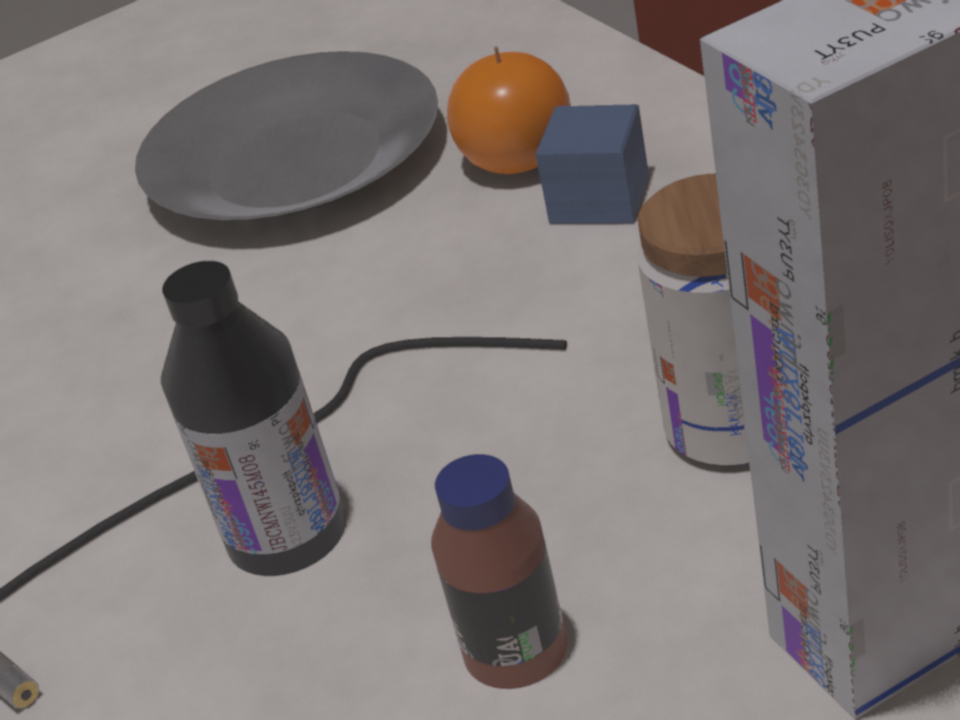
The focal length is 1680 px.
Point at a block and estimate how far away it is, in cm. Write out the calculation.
Position in the image: (593, 164)
Edge pixels: (590, 105), (594, 223)
Span in the image = √((594 − 590)² + (223 − 105)²) = 118 px
Physical span ≈ 6.8 cm
Distance from the camera = focal length × physical span / span in the image = 1680 × 6.8 / 118 = 96.8 cm
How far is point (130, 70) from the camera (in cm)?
122.0
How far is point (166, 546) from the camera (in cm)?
81.4
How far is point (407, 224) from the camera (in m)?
0.994
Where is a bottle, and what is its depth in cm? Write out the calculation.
Position in the image: (496, 575)
Edge pixels: (441, 584), (548, 558)
Span in the image = √((548 − 441)² + (584 − 558)²) = 110 px
Physical span ≈ 4.4 cm
Distance from the camera = focal length × physical span / span in the image = 1680 × 4.4 / 110 = 67.2 cm
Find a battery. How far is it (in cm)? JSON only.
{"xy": [16, 684], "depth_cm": 74.0}
